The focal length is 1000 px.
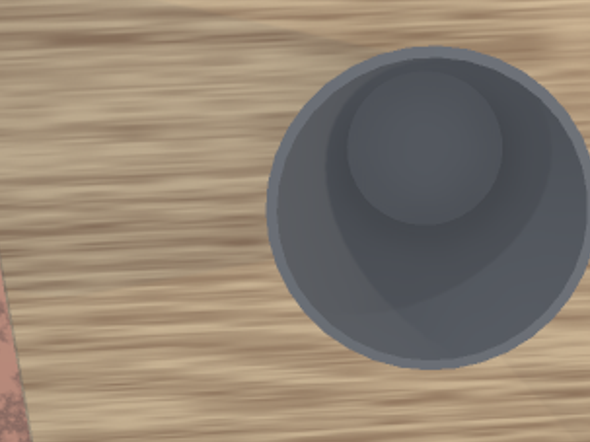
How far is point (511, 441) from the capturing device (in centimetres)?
40.0

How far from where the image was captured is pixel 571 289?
27.3cm

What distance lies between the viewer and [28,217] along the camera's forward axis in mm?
397

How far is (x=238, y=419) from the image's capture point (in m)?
0.409

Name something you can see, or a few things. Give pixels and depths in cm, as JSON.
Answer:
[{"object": "cup", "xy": [431, 207], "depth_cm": 37.5}]

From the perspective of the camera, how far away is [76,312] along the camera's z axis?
40.4 cm

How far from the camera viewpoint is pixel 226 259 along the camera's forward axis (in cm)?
39.3
